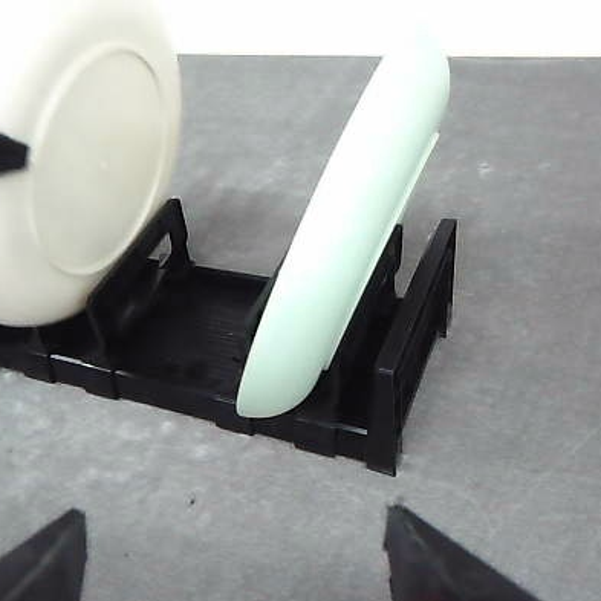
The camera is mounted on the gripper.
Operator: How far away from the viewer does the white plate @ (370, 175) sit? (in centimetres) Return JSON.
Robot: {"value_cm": 24.9}
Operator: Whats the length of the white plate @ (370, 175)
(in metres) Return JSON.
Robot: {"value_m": 0.166}
